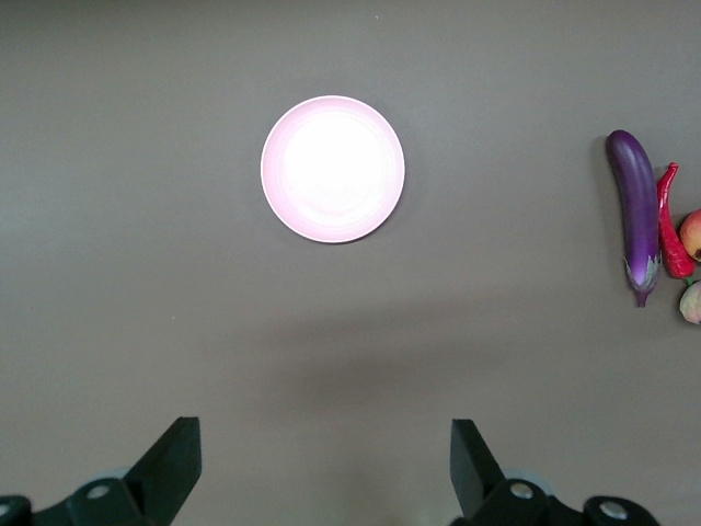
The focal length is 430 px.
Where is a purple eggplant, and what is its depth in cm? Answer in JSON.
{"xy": [629, 159], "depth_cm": 55.3}
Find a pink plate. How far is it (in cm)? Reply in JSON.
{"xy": [332, 163], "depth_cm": 59.3}
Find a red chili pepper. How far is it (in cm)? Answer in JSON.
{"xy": [680, 263], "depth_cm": 57.4}
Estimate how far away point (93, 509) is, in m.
0.097
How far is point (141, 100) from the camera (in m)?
0.599
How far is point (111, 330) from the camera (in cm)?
64.7
